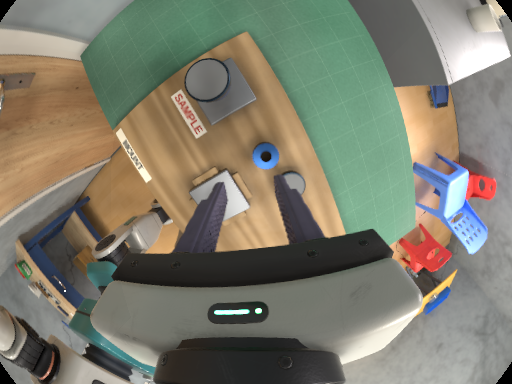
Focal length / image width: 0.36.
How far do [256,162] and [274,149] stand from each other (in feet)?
0.104

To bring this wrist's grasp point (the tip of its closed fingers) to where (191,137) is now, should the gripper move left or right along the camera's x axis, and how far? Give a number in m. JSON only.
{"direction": "left", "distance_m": 0.092}

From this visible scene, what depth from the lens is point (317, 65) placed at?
23.2 cm

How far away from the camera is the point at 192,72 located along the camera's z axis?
14.5 centimetres

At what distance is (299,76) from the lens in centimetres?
24.0

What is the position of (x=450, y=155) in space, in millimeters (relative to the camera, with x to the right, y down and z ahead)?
(2004, -376, 1120)

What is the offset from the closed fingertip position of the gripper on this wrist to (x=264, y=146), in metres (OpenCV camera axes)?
(0.018, -0.060, 0.046)

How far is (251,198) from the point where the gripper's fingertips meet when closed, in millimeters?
99

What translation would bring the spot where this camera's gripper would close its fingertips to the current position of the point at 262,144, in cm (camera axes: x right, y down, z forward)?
(1.6, -6.2, 4.5)

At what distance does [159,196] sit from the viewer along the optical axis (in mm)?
301

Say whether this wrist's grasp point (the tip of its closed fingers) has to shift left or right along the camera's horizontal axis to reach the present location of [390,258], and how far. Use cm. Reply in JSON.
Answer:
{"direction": "right", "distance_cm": 6.0}

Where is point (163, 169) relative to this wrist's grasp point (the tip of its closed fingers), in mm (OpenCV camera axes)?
(-148, -33, 74)

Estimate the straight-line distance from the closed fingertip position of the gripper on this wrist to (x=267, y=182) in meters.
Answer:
0.091

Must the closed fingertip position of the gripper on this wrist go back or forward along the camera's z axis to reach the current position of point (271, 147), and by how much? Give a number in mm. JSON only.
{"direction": "forward", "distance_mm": 47}

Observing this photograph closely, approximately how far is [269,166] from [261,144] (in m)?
0.034

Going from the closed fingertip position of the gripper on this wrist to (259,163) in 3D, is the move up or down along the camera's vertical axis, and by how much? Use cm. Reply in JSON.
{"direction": "up", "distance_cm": 3.7}

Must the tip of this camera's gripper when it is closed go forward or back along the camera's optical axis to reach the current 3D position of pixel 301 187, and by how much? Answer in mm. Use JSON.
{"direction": "forward", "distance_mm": 70}

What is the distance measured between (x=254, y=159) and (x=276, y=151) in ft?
0.110

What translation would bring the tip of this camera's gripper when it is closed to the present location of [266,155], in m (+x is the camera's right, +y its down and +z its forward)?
(0.023, -0.051, 0.070)

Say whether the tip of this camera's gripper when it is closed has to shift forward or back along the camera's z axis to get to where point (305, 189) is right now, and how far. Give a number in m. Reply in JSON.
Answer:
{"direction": "forward", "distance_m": 0.093}
